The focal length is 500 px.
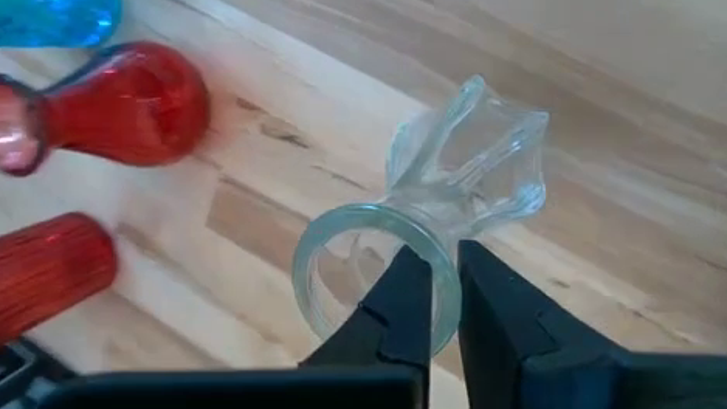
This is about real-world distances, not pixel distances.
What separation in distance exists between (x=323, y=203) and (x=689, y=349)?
20.1 cm

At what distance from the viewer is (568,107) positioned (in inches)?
8.86

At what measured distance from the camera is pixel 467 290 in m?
0.086

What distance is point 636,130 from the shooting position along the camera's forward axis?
21.7cm

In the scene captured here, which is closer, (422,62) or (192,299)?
(422,62)

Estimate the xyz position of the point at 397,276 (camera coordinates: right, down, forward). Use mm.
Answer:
(6, 12, 86)

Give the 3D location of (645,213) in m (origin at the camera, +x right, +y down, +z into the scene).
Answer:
(0.132, 0.004, 0.227)

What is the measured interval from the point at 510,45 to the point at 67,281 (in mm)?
300

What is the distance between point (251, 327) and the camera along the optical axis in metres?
0.337

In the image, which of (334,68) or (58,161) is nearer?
(334,68)

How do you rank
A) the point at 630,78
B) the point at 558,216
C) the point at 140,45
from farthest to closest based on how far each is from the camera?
the point at 140,45 > the point at 558,216 > the point at 630,78

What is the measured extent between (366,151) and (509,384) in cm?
21.1

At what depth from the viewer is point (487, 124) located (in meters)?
0.237

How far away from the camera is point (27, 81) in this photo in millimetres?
344

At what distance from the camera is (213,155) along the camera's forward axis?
306 mm

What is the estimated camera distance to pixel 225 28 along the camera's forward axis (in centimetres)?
27.8

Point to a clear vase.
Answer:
[470,178]

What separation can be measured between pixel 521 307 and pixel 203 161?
269 millimetres
